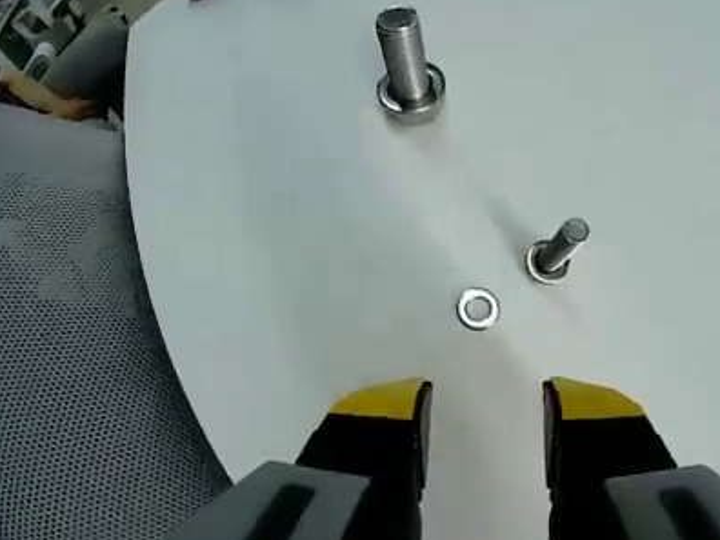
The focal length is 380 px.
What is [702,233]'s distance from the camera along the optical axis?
14.0 centimetres

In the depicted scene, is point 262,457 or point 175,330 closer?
point 262,457

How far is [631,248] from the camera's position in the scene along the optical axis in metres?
0.15

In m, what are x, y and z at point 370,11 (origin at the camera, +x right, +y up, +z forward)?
(-0.003, 0.177, 0.224)

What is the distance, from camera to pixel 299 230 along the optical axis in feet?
0.66

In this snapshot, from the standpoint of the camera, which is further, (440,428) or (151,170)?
(151,170)

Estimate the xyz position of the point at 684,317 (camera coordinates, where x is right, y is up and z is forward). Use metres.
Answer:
(0.155, -0.031, 0.138)

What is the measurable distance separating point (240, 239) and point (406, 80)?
12.4cm

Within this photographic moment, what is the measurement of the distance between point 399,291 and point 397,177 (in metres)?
0.06

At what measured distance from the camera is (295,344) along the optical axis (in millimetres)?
191

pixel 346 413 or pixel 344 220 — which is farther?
pixel 344 220

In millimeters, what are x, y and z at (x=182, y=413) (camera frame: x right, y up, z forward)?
(-114, -89, 207)

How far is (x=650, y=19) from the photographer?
16.6cm

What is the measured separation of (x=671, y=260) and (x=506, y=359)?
0.10m

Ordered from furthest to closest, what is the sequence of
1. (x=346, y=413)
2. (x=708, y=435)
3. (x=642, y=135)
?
(x=642, y=135), (x=708, y=435), (x=346, y=413)

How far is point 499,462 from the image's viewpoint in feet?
0.51

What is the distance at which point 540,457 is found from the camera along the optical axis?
149 millimetres

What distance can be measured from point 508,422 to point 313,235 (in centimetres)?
13.2

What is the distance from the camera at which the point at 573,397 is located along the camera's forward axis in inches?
3.43

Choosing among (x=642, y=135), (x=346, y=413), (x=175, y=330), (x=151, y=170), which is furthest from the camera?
(x=151, y=170)

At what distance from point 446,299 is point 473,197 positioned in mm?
52

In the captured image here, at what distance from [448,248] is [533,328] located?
0.182 feet

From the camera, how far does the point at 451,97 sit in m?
0.19
